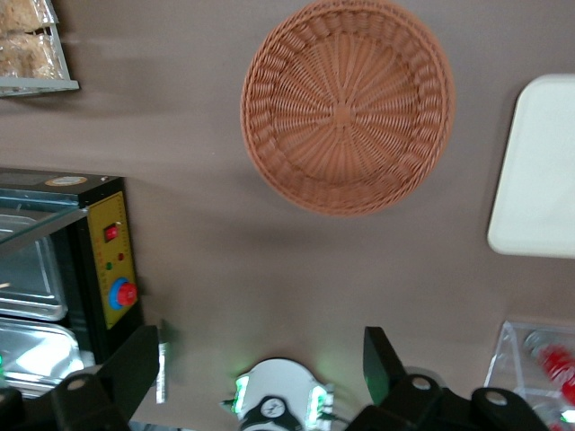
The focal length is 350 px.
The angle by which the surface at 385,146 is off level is 4°.
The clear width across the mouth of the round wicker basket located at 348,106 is 0.28 m.
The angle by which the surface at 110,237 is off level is 90°.
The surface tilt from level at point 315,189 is 53°.
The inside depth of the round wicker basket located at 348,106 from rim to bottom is 0.05 m.
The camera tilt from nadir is 22°.
